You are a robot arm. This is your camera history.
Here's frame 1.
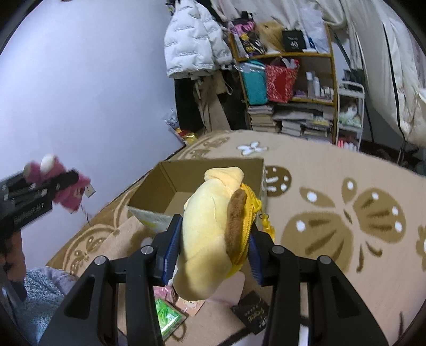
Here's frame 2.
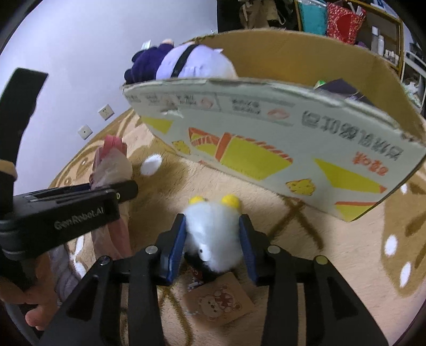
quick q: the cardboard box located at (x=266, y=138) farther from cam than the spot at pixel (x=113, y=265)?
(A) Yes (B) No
A
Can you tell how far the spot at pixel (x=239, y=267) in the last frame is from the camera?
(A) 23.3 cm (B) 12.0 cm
B
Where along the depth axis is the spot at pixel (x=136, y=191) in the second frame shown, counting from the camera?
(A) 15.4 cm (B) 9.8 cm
A
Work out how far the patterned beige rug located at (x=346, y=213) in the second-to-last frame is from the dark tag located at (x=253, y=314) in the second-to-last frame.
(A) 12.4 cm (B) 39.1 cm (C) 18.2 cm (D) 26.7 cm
D
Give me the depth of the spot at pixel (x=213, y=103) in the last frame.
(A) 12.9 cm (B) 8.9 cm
B
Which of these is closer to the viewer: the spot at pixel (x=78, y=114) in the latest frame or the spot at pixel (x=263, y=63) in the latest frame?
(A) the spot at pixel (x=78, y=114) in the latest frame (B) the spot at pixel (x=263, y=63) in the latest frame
B
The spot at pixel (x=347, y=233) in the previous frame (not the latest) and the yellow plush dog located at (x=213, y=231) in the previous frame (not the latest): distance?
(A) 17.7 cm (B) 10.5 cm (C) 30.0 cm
C
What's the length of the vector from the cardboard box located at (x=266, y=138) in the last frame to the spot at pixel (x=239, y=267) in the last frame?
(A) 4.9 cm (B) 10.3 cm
B
